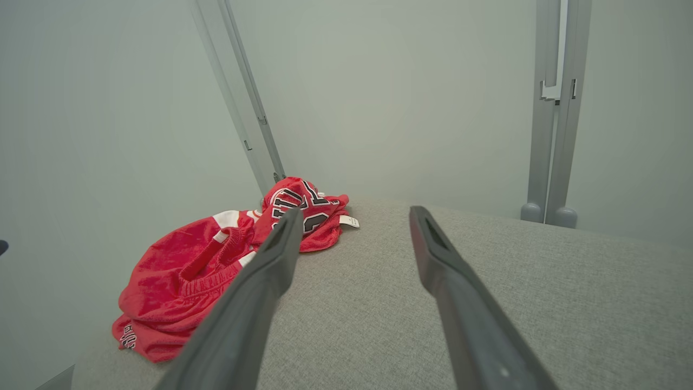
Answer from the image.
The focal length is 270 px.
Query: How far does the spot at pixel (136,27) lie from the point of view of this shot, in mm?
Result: Estimated at 650 mm.
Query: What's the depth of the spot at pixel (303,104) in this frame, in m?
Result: The camera is 0.97 m from the spot at pixel (303,104).
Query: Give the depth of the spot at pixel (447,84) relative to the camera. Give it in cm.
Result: Depth: 61 cm.
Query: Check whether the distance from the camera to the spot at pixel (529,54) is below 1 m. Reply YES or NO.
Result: YES
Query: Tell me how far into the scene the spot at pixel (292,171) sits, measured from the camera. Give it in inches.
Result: 47 in from the camera.
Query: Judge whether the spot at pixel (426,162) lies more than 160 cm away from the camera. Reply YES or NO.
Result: NO
